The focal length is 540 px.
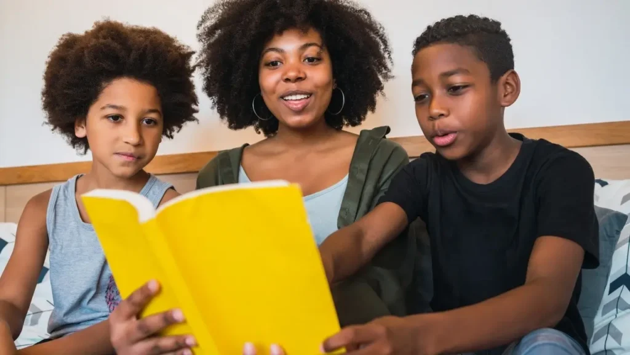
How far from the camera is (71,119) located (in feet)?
3.55

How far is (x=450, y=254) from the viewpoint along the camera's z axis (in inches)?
35.7

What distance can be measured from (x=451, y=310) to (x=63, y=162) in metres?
1.47

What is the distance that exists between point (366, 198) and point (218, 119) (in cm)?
73

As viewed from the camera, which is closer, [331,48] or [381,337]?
[381,337]

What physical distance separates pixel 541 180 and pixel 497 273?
0.16m

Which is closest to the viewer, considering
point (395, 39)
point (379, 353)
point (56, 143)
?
point (379, 353)

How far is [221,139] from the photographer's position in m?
1.59

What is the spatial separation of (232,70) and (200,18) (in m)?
0.48

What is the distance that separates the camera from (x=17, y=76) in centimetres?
177

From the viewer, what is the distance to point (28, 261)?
0.97 metres

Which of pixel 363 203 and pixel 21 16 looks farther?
pixel 21 16

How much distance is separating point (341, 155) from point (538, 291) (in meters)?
0.55

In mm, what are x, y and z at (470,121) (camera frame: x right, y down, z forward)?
(242, -87, 843)

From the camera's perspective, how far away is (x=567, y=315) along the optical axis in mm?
810

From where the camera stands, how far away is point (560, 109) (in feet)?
4.42

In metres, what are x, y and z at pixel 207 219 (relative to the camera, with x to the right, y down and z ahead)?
(-0.09, 0.04, 0.46)

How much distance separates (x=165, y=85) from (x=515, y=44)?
2.85ft

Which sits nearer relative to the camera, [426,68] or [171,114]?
[426,68]

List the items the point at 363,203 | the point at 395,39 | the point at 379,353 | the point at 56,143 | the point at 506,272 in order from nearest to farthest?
the point at 379,353
the point at 506,272
the point at 363,203
the point at 395,39
the point at 56,143

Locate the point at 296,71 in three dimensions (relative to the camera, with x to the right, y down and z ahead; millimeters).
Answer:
(-36, -206, 1052)

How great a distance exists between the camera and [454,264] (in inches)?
35.3

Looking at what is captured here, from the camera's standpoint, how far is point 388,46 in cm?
128
